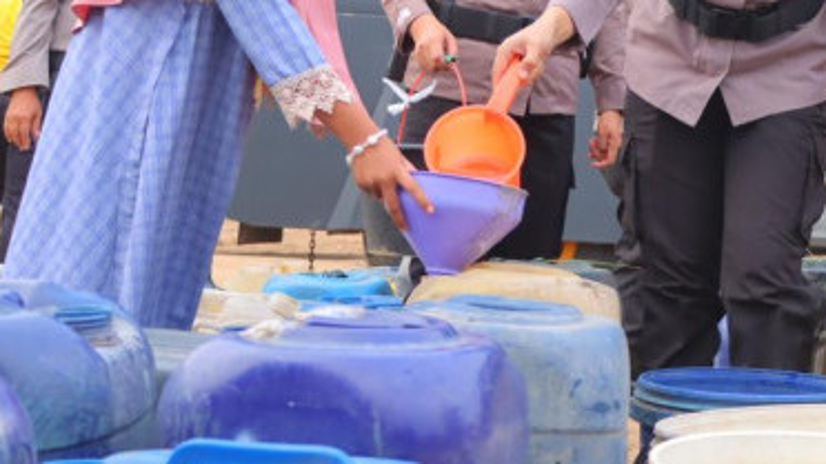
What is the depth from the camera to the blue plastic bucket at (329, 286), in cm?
309.9
